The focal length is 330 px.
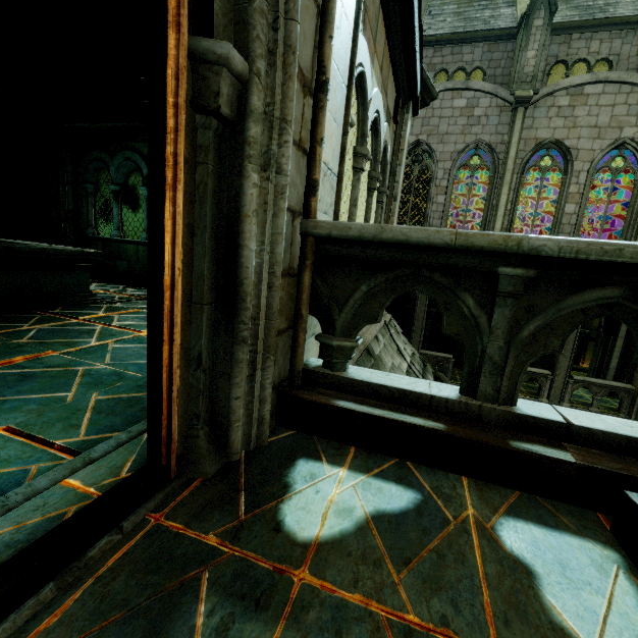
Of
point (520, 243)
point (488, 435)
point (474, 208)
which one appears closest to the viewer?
point (520, 243)

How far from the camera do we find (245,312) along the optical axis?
1536 millimetres

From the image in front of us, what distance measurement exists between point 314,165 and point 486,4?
2817 cm

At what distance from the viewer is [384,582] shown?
1.11 meters

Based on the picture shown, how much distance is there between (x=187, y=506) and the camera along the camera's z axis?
4.43 ft

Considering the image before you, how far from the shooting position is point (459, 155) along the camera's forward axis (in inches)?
650

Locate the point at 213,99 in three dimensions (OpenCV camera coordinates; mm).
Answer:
(-413, -860, 1281)

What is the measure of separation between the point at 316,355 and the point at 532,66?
777 inches

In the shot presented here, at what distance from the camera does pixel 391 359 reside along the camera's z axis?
533 cm

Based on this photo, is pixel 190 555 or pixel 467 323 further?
pixel 467 323

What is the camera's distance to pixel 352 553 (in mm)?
1206

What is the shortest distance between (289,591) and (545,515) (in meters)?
1.24

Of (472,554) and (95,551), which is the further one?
(472,554)

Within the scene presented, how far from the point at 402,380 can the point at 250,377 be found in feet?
3.25

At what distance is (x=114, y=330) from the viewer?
434 cm

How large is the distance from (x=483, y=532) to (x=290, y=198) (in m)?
1.81

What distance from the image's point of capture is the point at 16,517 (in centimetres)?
122

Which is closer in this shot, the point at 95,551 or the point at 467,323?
the point at 95,551

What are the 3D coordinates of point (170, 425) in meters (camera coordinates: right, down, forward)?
(-0.65, 0.46, 1.42)

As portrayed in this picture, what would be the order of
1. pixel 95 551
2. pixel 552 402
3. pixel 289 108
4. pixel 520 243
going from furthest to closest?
pixel 552 402
pixel 520 243
pixel 289 108
pixel 95 551

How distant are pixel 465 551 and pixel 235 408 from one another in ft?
3.74

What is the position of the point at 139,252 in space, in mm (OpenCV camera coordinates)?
(-4479, -1663, 8135)

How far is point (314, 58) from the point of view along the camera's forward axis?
181cm
